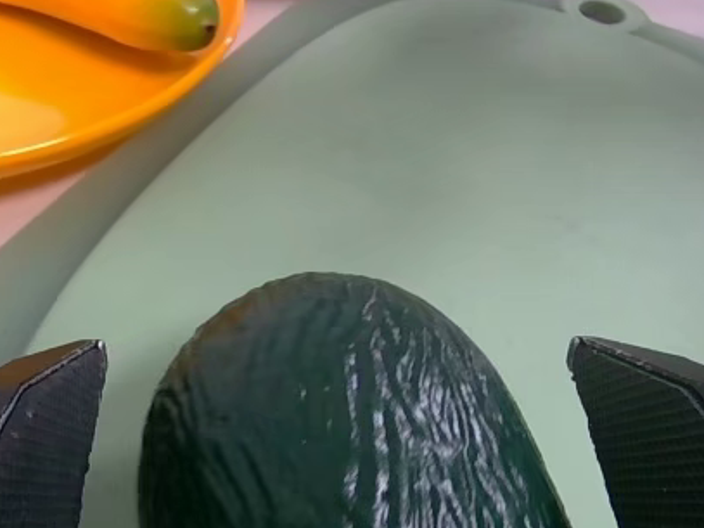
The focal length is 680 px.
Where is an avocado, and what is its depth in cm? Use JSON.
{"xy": [365, 490], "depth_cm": 7.9}
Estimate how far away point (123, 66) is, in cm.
20.2
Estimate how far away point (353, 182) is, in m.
0.178
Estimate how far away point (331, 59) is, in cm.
20.9
